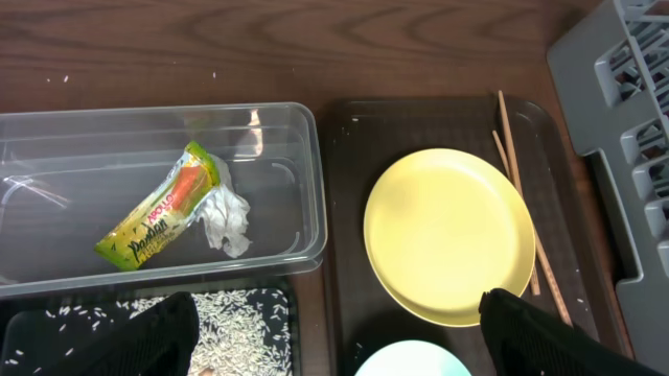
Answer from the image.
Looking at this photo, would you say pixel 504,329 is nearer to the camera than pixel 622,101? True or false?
true
